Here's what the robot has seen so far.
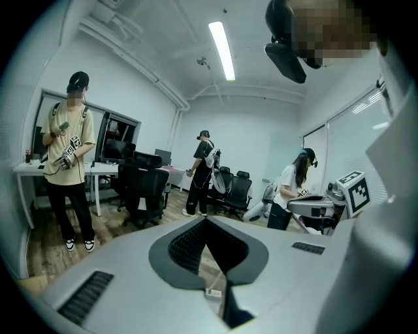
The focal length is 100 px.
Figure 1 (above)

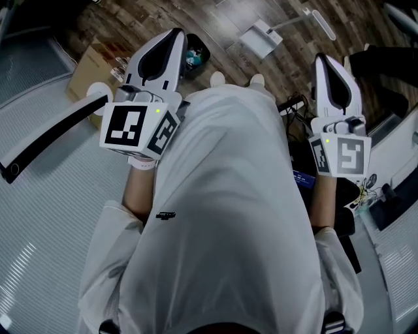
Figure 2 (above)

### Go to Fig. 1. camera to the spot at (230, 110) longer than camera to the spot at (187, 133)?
No.

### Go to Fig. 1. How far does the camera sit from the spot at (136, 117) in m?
1.90

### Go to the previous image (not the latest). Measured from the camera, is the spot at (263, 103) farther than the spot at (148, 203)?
Yes.

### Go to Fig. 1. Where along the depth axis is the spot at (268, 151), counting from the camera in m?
2.42

